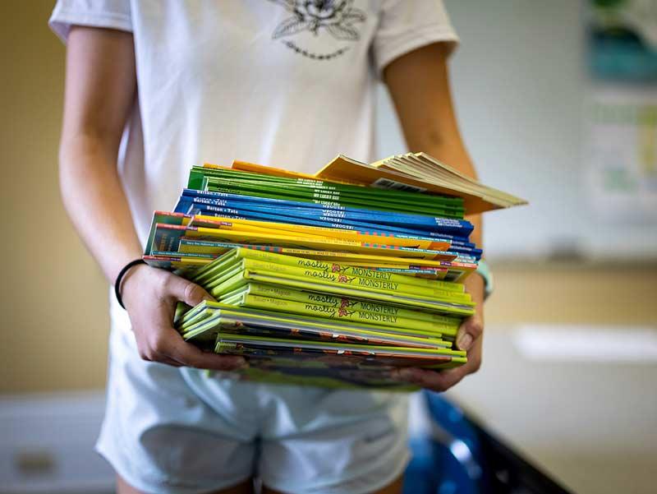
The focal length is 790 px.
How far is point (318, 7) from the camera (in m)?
0.950
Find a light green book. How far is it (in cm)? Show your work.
Location: (299, 327)
Endpoints: (183, 325), (449, 342)
Size in pixels = √((449 − 183)² + (342 − 325)²) = 267 px
Physical size ≈ 24.7 cm
Distance from the camera = focal length × physical size ÷ size in pixels = 790 × 24.7 ÷ 267 = 73.1 cm
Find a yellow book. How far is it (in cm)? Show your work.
Location: (305, 242)
Endpoints: (186, 232), (443, 254)
Size in pixels = √((443 − 186)² + (254 − 232)²) = 258 px
Physical size ≈ 24.2 cm
Distance from the camera = focal length × physical size ÷ size in pixels = 790 × 24.2 ÷ 258 = 74.1 cm
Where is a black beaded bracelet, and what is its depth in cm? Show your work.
Location: (121, 279)
Endpoints: (117, 301), (135, 259)
Size in pixels = √((135 − 117)² + (301 − 259)²) = 46 px
Physical size ≈ 4.7 cm
Distance from the camera = focal length × physical size ÷ size in pixels = 790 × 4.7 ÷ 46 = 80.7 cm
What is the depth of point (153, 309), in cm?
76.5
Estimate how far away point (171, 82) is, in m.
0.911
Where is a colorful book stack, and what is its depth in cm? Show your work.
Location: (321, 270)
Endpoints: (147, 250), (469, 296)
Size in pixels = √((469 − 147)² + (296 − 250)²) = 325 px
Physical size ≈ 31.4 cm
Distance from the camera = focal length × physical size ÷ size in pixels = 790 × 31.4 ÷ 325 = 76.3 cm
